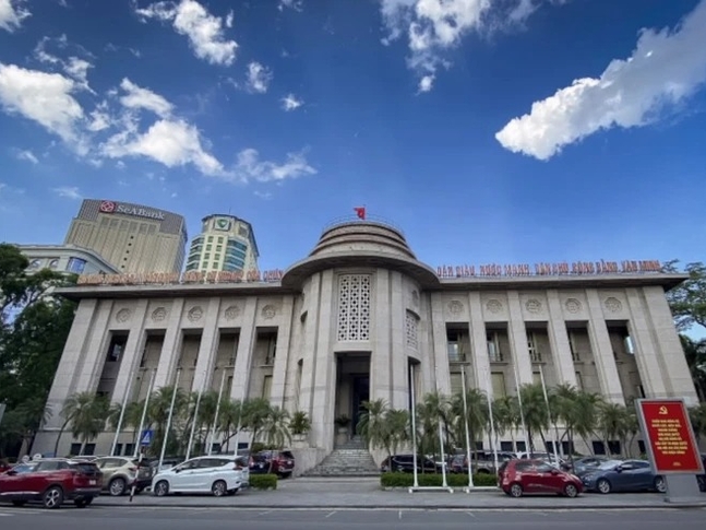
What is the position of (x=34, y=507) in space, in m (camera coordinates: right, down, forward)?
(-10.01, 7.63, 14.89)

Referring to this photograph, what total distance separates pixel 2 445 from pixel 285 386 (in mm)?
19490

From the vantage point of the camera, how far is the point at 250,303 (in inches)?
1571

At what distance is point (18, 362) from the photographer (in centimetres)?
3749

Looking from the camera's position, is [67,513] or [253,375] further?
[253,375]

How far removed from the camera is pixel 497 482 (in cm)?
1948

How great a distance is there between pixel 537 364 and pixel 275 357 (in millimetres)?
21303

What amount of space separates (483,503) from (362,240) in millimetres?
24631

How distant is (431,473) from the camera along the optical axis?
21458mm

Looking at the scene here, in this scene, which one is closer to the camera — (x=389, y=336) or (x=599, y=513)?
(x=599, y=513)

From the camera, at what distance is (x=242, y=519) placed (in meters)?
11.9

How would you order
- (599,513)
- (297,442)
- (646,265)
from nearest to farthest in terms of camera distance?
(599,513) < (297,442) < (646,265)

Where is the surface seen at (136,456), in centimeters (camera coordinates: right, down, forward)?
(-1099, 975, 2392)

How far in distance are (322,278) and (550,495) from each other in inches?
889

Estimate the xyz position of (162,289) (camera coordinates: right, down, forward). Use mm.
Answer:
(-16267, 2071, 39996)

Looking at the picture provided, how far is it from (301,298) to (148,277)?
14.0 m

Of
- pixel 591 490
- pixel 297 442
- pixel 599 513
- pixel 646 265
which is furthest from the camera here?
pixel 646 265

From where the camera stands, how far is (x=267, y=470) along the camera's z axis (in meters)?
25.4

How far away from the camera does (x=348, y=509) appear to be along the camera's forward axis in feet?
47.3

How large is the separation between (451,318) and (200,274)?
22.2 meters

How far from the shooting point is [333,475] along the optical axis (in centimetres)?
2667

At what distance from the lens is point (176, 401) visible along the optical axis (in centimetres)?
2980

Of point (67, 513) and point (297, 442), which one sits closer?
point (67, 513)
